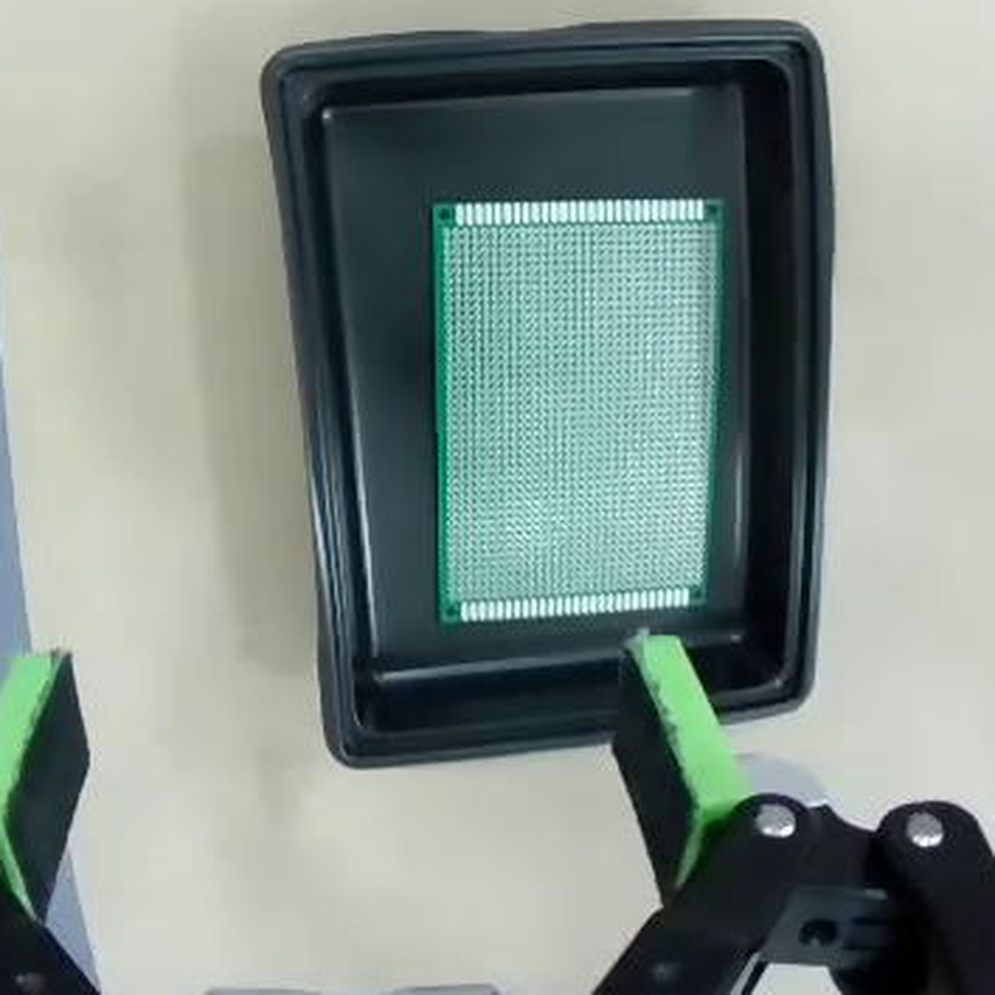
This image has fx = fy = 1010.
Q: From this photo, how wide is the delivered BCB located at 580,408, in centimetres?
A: 8.0 cm
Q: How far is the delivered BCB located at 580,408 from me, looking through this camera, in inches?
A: 10.7 in
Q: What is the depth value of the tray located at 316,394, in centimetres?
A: 24.1 cm
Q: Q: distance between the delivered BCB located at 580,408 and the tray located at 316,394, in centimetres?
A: 7.7 cm
